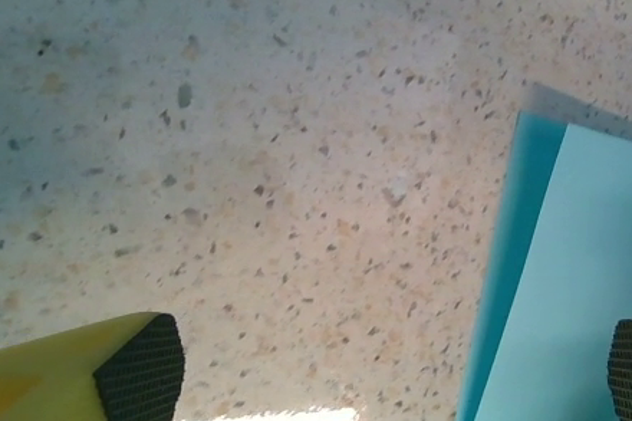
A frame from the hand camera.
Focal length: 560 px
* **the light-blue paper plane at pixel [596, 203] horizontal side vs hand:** right
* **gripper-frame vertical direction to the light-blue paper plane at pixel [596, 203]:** down
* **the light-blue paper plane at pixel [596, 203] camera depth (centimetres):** 20.7
